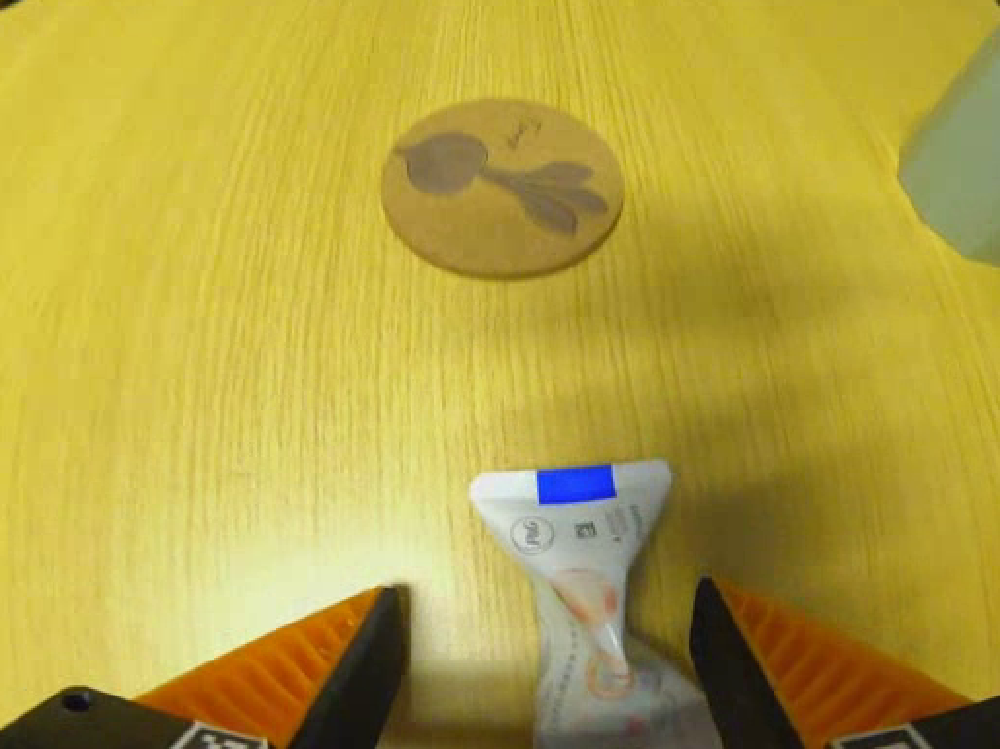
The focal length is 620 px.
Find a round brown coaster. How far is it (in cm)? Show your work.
Pixel: (500, 174)
Edges: (382, 188), (621, 188)
Size in the image = 621 - 382 = 239 px
Actual size ≈ 8.4 cm
Distance = focal length * actual size / size in the image = 620 * 8.4 / 239 = 21.8 cm
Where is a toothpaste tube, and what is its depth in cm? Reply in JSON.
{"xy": [621, 724], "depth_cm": 12.5}
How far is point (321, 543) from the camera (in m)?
0.155
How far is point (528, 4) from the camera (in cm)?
26.6
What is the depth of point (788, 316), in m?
0.203
